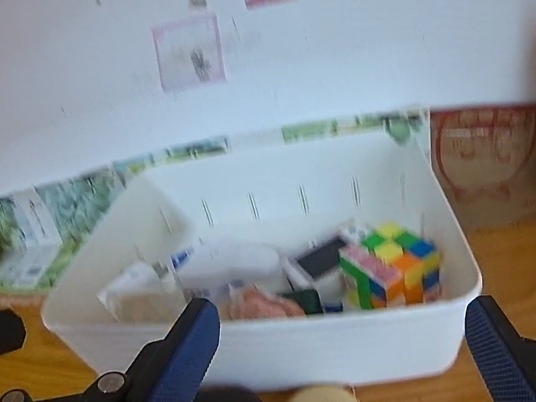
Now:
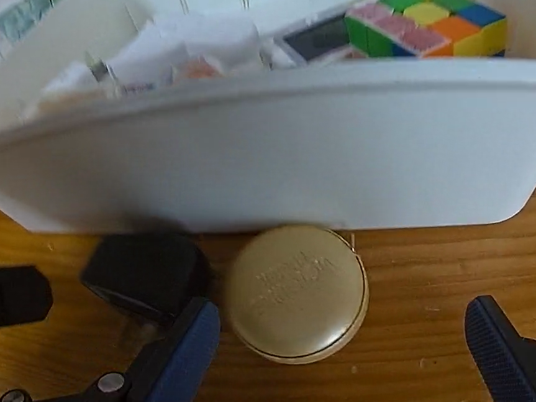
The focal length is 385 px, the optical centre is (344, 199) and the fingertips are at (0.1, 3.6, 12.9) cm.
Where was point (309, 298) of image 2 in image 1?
out of view
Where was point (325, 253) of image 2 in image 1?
[339, 399]
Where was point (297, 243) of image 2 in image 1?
[322, 395]
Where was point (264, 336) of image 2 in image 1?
out of view
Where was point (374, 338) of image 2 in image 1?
out of view
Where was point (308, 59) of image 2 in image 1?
[314, 276]
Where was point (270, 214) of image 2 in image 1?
[302, 380]
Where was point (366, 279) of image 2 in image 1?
out of view
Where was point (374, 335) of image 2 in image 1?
out of view
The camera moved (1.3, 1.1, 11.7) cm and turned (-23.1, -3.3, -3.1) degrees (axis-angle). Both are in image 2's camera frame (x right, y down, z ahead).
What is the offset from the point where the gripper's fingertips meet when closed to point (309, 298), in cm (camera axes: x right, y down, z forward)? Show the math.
Match in image 1: out of view, so can't triangulate
Depth: about 12.9 cm
Right of the camera = (x - centre x) * depth / focal length = (309 - 344) * 12.9 / 385 = -1.2 cm
Down from the camera = (y - centre y) * depth / focal length = (298 - 199) * 12.9 / 385 = 3.3 cm
Offset = (right, down, depth) - fingertips = (-1.2, 3.3, 12.9) - (0.1, 3.6, 12.9) = (-1.3, -0.3, 0.0) cm
Between the fingers? yes
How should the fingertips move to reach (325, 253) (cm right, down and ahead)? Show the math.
Match in image 1: (339, 399)
Lens distortion: too large to triangulate
Depth: about 13.8 cm
Right of the camera = (x - centre x) * depth / focal length = (325 - 344) * 13.8 / 385 = -0.7 cm
Down from the camera = (y - centre y) * depth / focal length = (253 - 199) * 13.8 / 385 = 1.9 cm
Offset = (right, down, depth) - fingertips = (-0.7, 1.9, 13.8) - (0.1, 3.6, 12.9) = (-0.8, -1.7, 0.9) cm
Between the fingers? maybe
